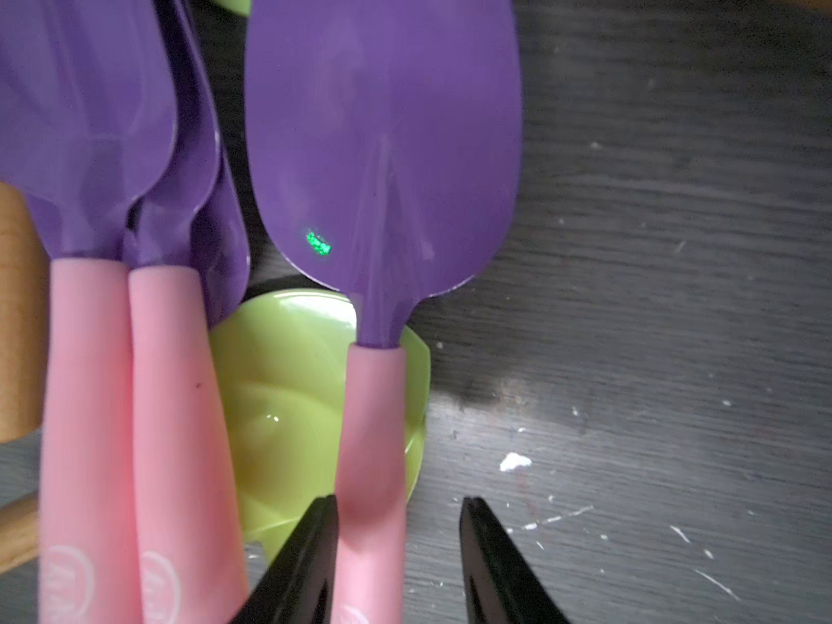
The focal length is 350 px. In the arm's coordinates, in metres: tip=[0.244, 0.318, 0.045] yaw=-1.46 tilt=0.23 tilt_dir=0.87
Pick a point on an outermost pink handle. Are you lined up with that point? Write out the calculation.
Outermost pink handle: pixel (373, 601)
Where the gripper would land: (408, 513)
Gap right in the image: about -0.006 m
Gap up in the image: about -0.012 m
Image right, in the arm's axes = (cos(yaw), sin(yaw)) = (cos(-1.46), sin(-1.46)) = (0.111, -0.994)
Image up, in the arm's axes = (-sin(yaw), cos(yaw)) = (0.994, 0.111)
Move = gap right * image right + gap up * image up = -0.006 * (0.111, -0.994) + (-0.012) * (0.994, 0.111) = (-0.013, 0.005) m
Target = tip + move = (0.244, 0.318) + (-0.013, 0.005) = (0.231, 0.323) m
Distance to move = sqrt((-0.013)^2 + 0.005^2) = 0.014 m
Lined up (within 0.02 m)? 0.014 < 0.02, so yes
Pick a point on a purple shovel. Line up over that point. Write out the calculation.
Purple shovel: pixel (50, 85)
Where the gripper would land: (408, 513)
Gap right in the image: about -0.091 m
Gap up in the image: about 0.101 m
Image right, in the arm's axes = (cos(yaw), sin(yaw)) = (cos(-1.46), sin(-1.46)) = (0.111, -0.994)
Image up, in the arm's axes = (-sin(yaw), cos(yaw)) = (0.994, 0.111)
Move = gap right * image right + gap up * image up = -0.091 * (0.111, -0.994) + 0.101 * (0.994, 0.111) = (0.090, 0.102) m
Target = tip + move = (0.244, 0.318) + (0.090, 0.102) = (0.334, 0.420) m
Distance to move = sqrt(0.090^2 + 0.102^2) = 0.136 m
Lined up to begin with (within 0.02 m)? 0.136 >= 0.02, so no
